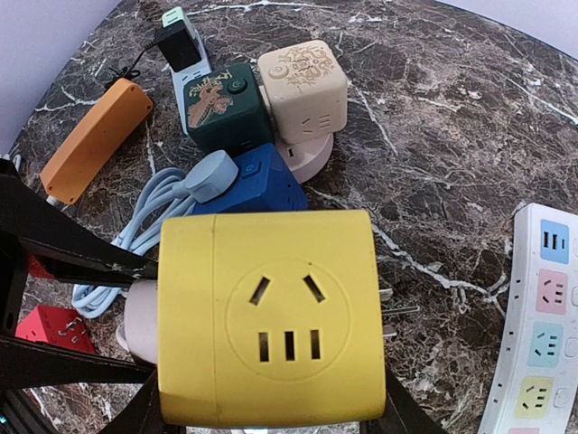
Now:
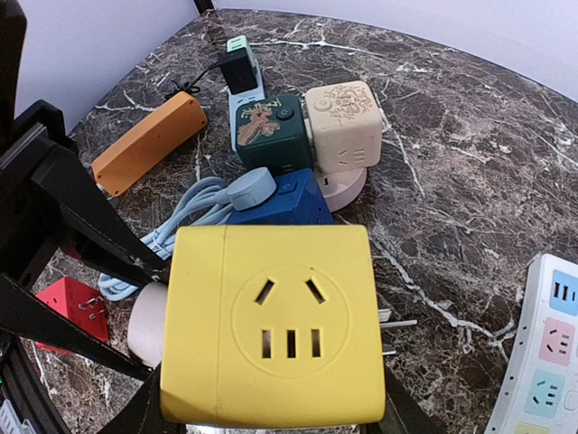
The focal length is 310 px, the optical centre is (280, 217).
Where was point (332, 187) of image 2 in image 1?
[298, 158]
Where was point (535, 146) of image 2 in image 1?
[505, 90]
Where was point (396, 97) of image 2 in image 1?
[352, 50]
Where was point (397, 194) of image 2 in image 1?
[369, 156]
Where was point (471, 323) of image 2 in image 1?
[464, 282]
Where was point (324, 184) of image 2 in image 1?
[289, 156]
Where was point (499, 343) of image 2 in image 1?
[494, 298]
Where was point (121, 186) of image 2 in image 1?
[75, 192]
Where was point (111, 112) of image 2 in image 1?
[52, 113]
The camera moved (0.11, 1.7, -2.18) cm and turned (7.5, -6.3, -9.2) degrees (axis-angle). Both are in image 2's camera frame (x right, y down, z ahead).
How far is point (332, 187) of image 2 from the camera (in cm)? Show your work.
Same point in image 1: (298, 158)
Lens distortion: small
Corrected for the turn = (298, 158) rotated by (-7.5, 6.3, 9.2) degrees = (338, 205)
Disparity in y = 205 - 187 = 18 px
Pixels from centre = 205 - 217 = -12 px
Depth = (focal length · move down - pixels from centre · move ahead) / disparity = (310 · 1.7 - (-12) · (-2.18)) / 18 = (527 - 26.16) / 18 = 500.84 / 18 = 27.8 cm
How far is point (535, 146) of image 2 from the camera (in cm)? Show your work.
Same point in image 1: (505, 90)
Lens distortion: too large to triangulate
Depth by eye ≈ 27.0 cm
